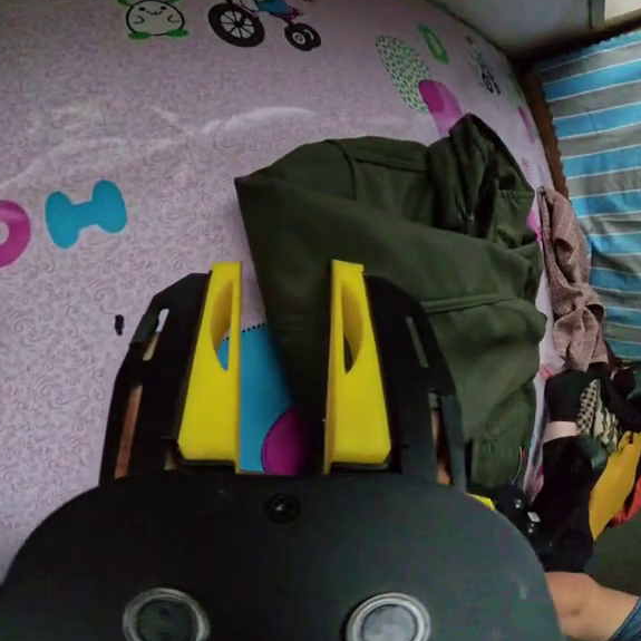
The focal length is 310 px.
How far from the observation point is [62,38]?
0.117 metres

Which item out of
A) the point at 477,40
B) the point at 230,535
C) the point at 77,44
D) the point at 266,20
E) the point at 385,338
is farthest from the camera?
the point at 477,40

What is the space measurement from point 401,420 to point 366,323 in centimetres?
3.3

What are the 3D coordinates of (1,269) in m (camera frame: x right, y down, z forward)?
(-0.191, -0.023, 0.124)

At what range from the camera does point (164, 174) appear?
0.604 ft

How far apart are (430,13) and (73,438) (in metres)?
0.914

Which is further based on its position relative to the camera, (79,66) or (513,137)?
(513,137)

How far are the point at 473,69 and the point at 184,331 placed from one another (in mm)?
862

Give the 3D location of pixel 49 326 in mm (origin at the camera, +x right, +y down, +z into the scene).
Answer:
(-164, 10, 146)

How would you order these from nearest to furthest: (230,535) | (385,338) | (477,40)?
(230,535) < (385,338) < (477,40)

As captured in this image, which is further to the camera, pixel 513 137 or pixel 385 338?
pixel 513 137

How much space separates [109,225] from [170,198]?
0.152 ft

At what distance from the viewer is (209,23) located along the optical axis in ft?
0.617

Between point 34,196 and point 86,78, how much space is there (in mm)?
99

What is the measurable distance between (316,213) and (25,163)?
0.201m

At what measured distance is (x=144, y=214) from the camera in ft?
0.586

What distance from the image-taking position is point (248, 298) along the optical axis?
0.220 metres

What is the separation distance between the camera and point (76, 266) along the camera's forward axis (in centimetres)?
15.4

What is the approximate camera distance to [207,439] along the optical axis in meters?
0.065

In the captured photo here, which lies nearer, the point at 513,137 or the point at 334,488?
the point at 334,488

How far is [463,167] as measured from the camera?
0.309 m

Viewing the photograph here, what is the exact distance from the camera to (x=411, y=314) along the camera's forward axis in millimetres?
102

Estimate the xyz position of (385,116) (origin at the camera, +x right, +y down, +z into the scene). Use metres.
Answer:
(0.087, -0.242, 0.327)
